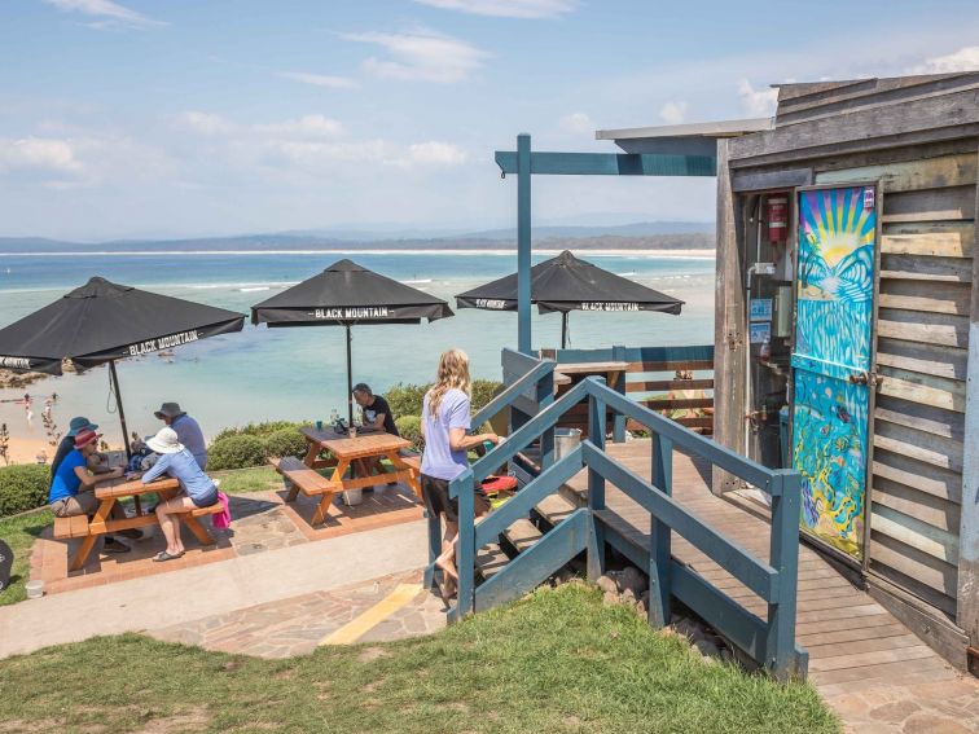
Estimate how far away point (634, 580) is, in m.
5.848
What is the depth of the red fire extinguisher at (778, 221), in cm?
660.9
